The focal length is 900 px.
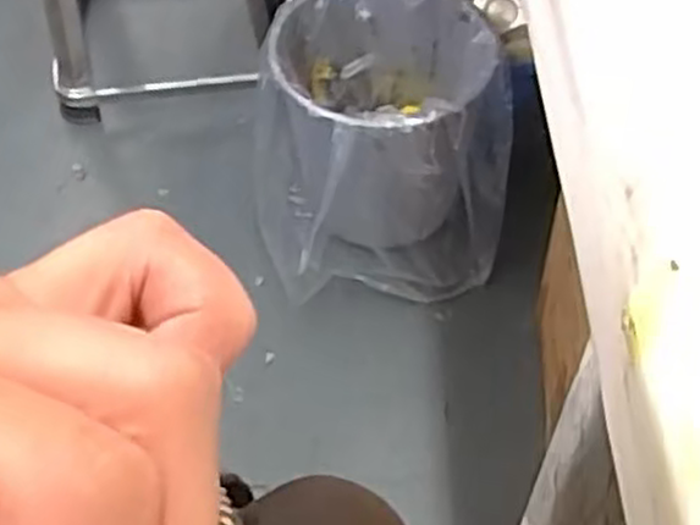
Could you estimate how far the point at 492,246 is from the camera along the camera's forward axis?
1.173m

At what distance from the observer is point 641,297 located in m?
0.263

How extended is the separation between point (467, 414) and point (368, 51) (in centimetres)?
49.5

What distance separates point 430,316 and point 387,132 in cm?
29.0

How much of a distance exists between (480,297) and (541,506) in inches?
31.49

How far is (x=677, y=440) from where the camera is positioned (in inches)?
9.43

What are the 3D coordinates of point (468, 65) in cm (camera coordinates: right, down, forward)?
(14.7, -24.5, 108.9)

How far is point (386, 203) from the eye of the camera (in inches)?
42.03

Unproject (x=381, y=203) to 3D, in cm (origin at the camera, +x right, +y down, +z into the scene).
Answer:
(3.9, -7.3, 106.7)

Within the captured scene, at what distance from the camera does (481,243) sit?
1178 mm

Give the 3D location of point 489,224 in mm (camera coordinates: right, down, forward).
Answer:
(180, -52, 1158)

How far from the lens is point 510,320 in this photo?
118.6 centimetres

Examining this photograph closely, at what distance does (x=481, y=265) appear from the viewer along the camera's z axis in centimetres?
119.6

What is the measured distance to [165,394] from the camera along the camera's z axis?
4.82 inches

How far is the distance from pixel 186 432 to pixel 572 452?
0.297 meters

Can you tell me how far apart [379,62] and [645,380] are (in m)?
1.007

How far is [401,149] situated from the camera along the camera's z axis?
100.8cm
